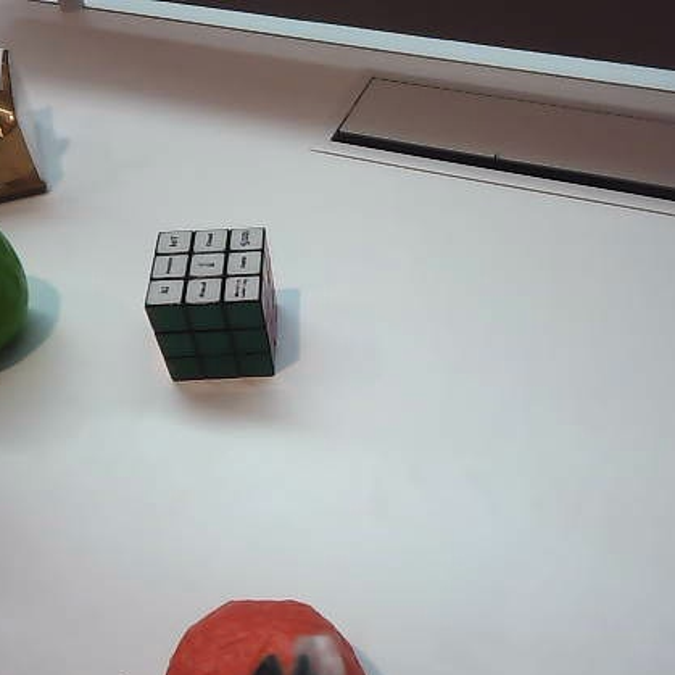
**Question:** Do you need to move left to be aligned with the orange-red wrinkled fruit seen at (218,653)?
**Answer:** yes

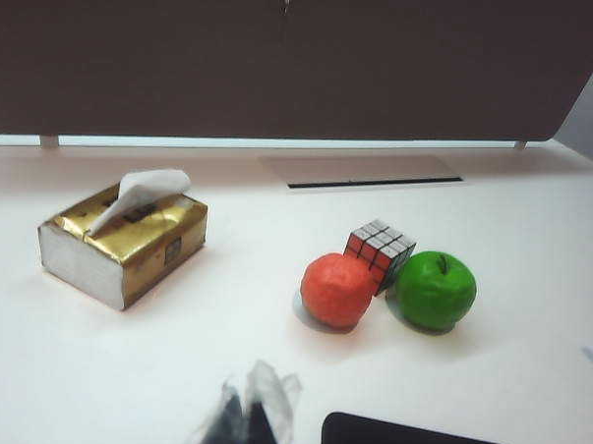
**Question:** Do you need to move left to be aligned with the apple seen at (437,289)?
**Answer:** no

